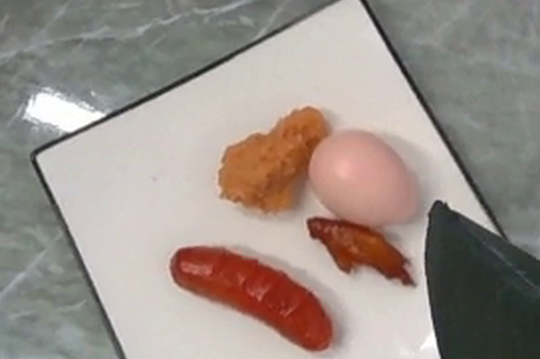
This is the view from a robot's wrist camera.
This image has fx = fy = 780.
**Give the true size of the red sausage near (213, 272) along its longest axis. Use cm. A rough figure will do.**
Roughly 9 centimeters

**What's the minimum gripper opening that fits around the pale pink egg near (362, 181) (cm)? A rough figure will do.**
Roughly 6 centimeters

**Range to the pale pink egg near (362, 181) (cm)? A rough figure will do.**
Roughly 40 centimeters

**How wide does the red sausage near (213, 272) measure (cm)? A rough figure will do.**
Roughly 3 centimeters

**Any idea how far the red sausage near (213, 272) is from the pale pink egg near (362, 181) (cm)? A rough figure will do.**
Roughly 9 centimeters

